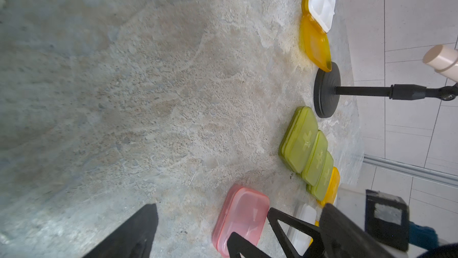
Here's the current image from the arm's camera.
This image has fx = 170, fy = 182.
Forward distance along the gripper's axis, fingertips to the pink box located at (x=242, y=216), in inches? 2.8 inches more.
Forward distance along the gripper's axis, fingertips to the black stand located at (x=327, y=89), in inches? 10.3 inches more.
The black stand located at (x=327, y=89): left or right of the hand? My answer: right.
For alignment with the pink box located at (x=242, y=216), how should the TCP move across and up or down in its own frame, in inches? Move 0.2 inches right and 4.5 inches down.
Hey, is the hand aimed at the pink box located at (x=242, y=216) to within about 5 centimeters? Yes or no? no
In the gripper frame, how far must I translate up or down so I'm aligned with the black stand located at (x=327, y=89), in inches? Move the gripper 1.2 inches down.
